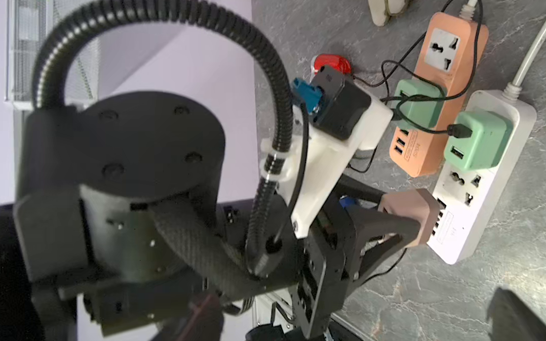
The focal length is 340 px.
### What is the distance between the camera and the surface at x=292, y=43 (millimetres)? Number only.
609

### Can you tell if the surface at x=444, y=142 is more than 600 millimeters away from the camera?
no

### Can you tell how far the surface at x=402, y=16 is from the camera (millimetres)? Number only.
367

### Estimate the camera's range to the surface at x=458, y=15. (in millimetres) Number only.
302

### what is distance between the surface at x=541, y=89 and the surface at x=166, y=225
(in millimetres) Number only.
291

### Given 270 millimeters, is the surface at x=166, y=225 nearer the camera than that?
yes

